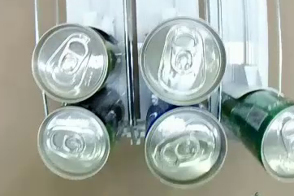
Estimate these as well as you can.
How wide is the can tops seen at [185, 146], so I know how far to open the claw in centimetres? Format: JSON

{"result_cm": 5.1}

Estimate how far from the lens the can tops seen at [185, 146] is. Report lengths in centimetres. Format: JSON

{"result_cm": 17.8}

